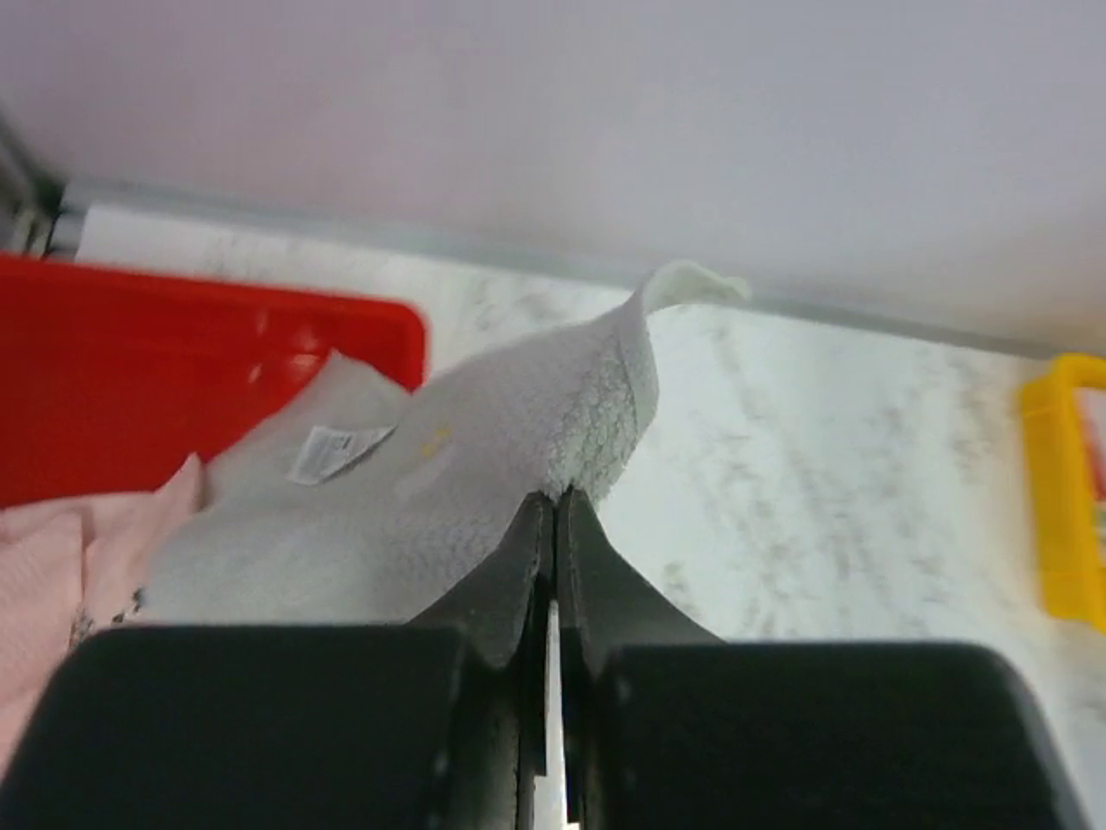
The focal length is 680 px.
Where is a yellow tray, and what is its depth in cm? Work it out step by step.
Position in the image: (1068, 562)
Edges: (1062, 357), (1062, 616)
Apparent span = 616 − 357 = 259 px
Real span ≈ 23.5 cm
Distance = focal length × real span / apparent span = 680 × 23.5 / 259 = 61.7 cm
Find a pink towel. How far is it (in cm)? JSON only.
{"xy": [75, 554], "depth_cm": 38.5}
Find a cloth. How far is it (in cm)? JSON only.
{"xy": [546, 414], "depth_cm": 16.2}
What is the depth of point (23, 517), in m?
0.391
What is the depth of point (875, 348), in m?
0.646
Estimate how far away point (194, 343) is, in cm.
42.9
